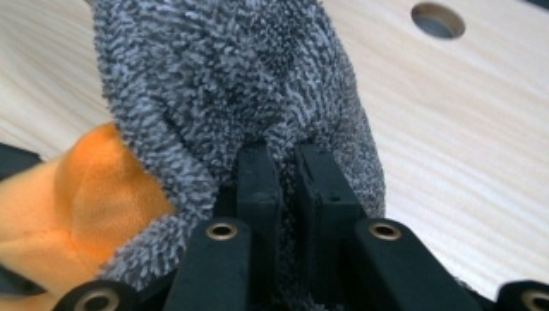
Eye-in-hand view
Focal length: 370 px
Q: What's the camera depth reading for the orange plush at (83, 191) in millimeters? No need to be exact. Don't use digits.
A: eighty-six millimetres
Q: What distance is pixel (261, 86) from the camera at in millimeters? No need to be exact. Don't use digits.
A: ninety-five millimetres
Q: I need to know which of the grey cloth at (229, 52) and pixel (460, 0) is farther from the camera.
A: pixel (460, 0)
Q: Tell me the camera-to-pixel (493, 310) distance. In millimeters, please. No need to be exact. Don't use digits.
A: sixty-one millimetres
